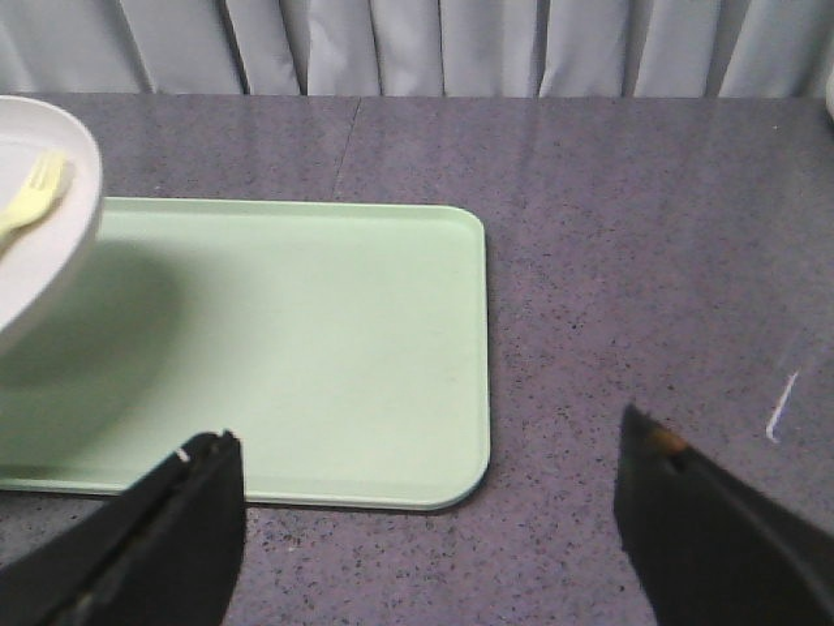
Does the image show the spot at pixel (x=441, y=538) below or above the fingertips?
Below.
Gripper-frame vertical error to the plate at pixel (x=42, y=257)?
0.029 m down.
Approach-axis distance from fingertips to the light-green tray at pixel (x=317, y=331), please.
0.285 m.
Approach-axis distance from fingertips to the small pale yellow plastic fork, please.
0.270 m.
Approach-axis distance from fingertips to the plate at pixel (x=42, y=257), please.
0.227 m.
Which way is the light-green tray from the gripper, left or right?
Left.
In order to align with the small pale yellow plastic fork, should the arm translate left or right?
Left.
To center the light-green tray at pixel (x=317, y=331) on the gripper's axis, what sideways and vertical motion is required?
0.067 m left and 0.096 m down.
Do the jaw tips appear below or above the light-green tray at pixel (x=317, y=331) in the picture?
Below.
